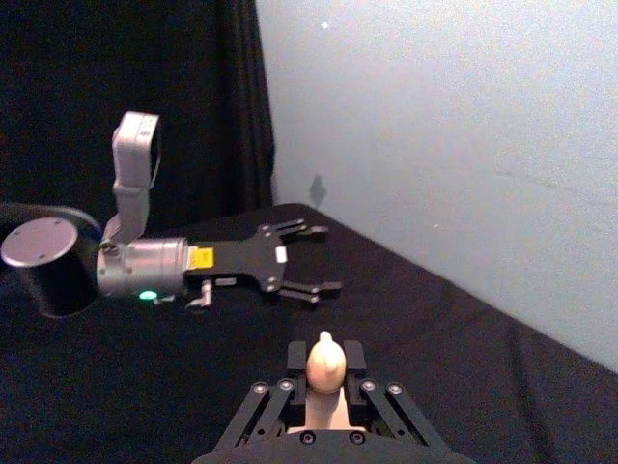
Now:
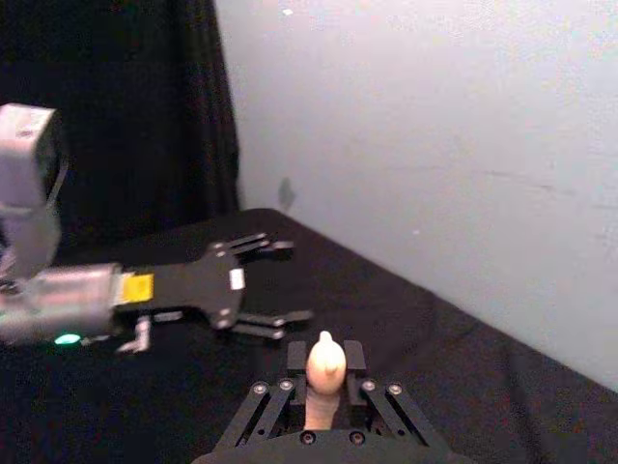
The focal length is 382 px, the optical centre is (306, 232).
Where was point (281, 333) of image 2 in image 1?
[317, 298]
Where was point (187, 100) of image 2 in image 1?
[229, 101]
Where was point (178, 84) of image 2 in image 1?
[221, 86]
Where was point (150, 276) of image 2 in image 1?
[211, 249]
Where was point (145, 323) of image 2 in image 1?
[208, 285]
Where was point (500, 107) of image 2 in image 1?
[512, 116]
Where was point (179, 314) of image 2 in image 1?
[233, 280]
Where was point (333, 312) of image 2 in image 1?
[358, 294]
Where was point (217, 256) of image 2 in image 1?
[265, 236]
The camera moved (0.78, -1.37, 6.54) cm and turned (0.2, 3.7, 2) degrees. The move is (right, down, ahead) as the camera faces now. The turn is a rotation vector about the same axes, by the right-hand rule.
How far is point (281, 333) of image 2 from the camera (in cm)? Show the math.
Match in image 1: (317, 298)
Lens distortion: small
With the camera's turn undone = (317, 298) rotated by (-0.2, -3.7, -2) degrees = (295, 299)
Shift in y = 299 - 333 = -34 px
Pixels from centre = 299 - 232 = 67 px
Depth = (focal length · move down - pixels from centre · move ahead) / shift = (382 · (-1.37) - 67 · 6.54) / (-34) = (-523.34 - 438.18) / (-34) = -961.52 / (-34) = 28.3 cm
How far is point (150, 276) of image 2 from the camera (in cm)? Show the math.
Match in image 1: (211, 249)
Lens distortion: small
With the camera's turn undone = (211, 249) rotated by (-0.2, -3.7, -2) degrees = (185, 254)
Shift in x = 185 - 150 = 35 px
Pixels from centre = 185 - 306 = -121 px
Depth = (focal length · move right - pixels from centre · move ahead) / shift = (382 · 0.78 - (-121) · 6.54) / 35 = (297.96 - (-791.34)) / 35 = 1089.3 / 35 = 31.1 cm
